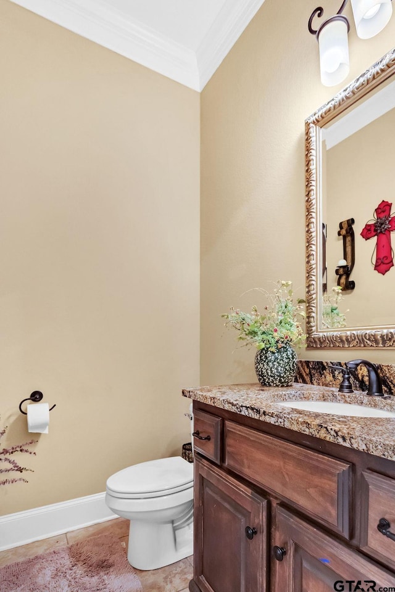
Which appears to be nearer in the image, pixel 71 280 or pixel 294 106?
pixel 294 106

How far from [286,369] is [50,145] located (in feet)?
6.05

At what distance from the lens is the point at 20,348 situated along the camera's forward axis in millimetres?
1873

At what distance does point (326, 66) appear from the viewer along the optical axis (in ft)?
4.61

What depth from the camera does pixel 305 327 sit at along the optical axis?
157 cm

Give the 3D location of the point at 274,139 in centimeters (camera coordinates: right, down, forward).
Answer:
(42, -84, 182)

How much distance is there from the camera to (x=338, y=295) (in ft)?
4.62

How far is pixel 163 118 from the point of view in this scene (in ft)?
7.98

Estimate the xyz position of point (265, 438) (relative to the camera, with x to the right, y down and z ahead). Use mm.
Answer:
(189, 395, 936)

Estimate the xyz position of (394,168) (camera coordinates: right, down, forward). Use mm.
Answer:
(707, -457, 1213)

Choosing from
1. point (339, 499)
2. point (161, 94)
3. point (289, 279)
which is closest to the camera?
point (339, 499)

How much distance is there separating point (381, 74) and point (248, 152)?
0.86m

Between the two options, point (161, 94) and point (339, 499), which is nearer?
point (339, 499)

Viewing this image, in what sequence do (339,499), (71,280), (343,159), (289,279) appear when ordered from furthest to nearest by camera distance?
1. (71,280)
2. (289,279)
3. (343,159)
4. (339,499)

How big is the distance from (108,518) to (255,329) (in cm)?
153

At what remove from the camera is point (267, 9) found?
1894mm

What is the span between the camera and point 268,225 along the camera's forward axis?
1.84m

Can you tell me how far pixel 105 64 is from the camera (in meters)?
2.24

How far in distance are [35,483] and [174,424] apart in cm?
87

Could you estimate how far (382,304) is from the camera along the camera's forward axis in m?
1.23

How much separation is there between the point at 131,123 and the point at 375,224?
177cm

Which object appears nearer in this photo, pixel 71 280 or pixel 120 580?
pixel 120 580

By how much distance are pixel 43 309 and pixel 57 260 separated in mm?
302
